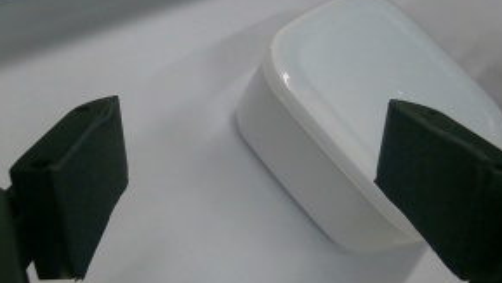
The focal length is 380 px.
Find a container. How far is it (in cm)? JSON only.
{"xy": [353, 58], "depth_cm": 18.9}
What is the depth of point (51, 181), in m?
0.070
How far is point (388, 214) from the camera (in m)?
0.157
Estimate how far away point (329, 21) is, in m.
0.194
